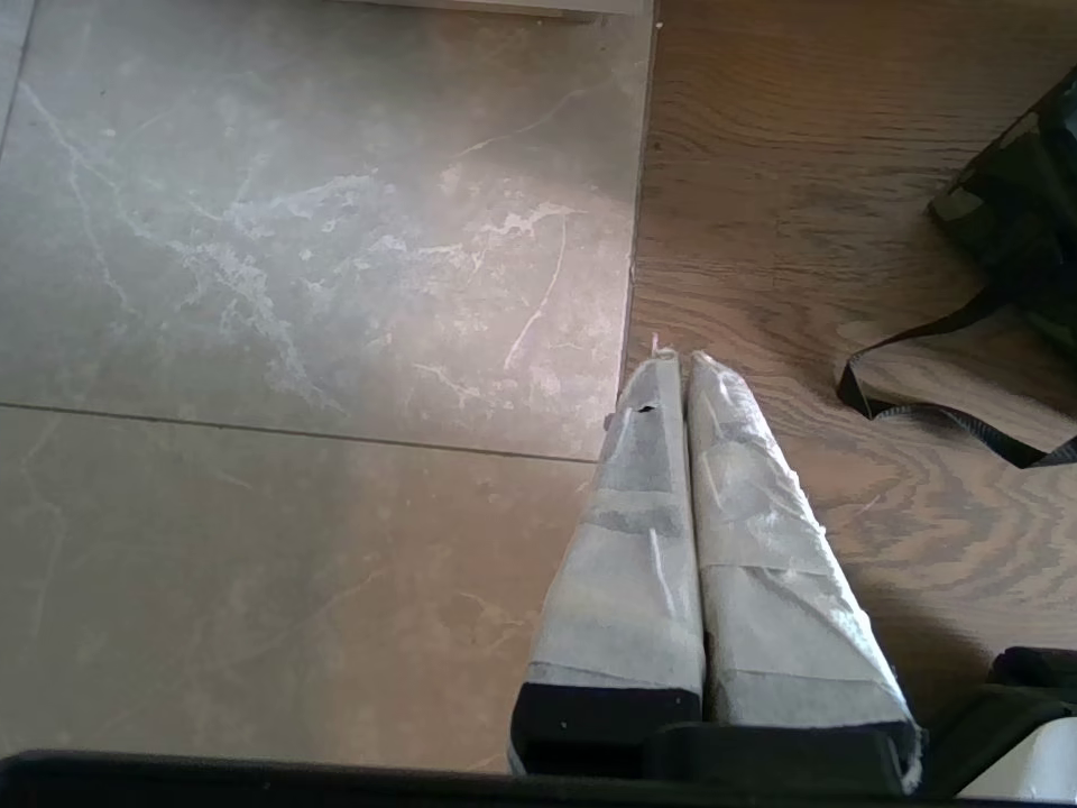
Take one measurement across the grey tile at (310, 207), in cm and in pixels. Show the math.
Real size ≈ 59.4 cm
Endpoints: (0, 177), (631, 239)
Apparent size = sqrt((631 - 0)^2 + (239 - 177)^2) = 634 px
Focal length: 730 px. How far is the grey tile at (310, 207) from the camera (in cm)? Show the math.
Distance = focal length * real size / apparent size = 730 * 59.4 / 634 = 68.4 cm
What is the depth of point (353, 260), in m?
0.659
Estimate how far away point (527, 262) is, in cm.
66.0
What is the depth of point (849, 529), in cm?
62.3
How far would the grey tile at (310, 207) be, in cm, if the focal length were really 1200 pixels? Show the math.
Distance = focal length * real size / apparent size = 1200 * 59.4 / 634 = 112.4 cm
